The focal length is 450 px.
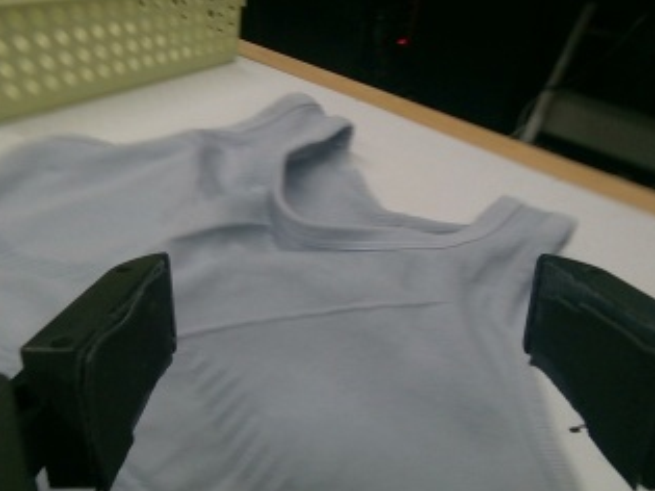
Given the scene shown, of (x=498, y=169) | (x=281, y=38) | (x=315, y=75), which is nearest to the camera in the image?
(x=498, y=169)

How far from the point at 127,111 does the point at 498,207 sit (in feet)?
0.978

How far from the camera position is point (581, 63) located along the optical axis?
58.92 inches

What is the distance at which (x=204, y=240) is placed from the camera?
19.8cm

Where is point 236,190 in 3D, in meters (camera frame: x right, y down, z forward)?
(-0.051, -0.031, 0.252)

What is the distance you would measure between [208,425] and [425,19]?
1.933 m

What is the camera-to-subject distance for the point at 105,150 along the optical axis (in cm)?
24.8

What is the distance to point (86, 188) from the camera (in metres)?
0.231

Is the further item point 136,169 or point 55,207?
point 136,169

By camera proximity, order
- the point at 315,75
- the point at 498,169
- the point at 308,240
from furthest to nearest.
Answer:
the point at 315,75, the point at 498,169, the point at 308,240

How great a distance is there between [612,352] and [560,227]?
215mm

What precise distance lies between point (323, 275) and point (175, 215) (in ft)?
0.253

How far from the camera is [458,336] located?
0.202 meters

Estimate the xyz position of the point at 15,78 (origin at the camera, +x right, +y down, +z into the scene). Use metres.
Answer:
(-0.226, -0.121, 0.317)

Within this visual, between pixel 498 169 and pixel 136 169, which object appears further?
pixel 498 169

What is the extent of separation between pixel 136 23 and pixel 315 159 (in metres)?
0.205

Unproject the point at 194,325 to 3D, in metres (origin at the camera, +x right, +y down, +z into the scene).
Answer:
(-0.052, 0.031, 0.174)

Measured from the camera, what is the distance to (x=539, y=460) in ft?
0.613

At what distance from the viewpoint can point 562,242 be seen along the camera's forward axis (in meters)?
0.274

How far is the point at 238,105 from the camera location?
1.336 ft

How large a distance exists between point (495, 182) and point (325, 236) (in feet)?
0.640

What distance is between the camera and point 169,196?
22.8 cm

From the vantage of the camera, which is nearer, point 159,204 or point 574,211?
point 159,204
